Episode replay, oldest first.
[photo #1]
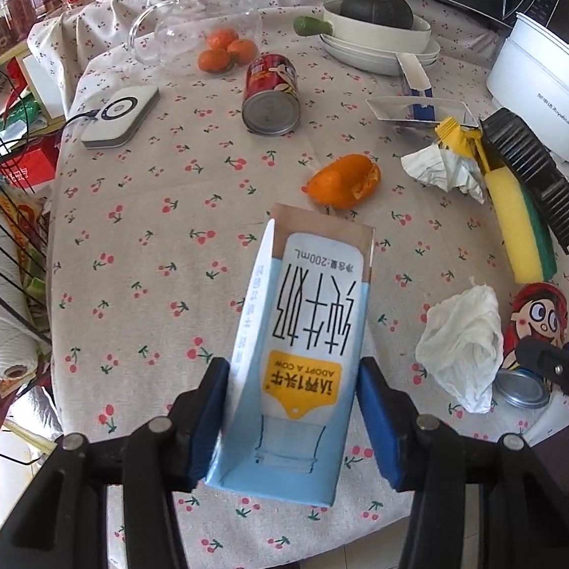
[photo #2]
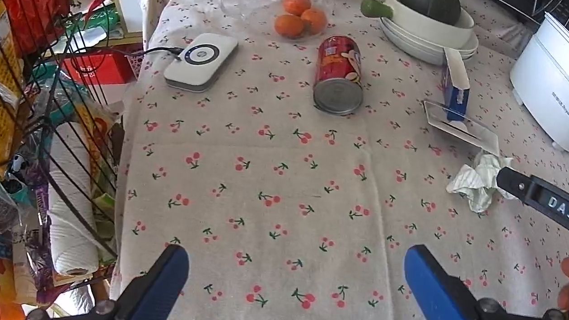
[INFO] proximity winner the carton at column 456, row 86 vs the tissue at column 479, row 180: the tissue
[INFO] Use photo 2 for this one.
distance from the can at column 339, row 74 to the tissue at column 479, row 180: 6.9 in
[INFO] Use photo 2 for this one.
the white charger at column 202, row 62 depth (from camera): 11.2 in
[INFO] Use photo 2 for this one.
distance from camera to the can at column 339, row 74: 10.0 in
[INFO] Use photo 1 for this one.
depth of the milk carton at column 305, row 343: 4.3 in
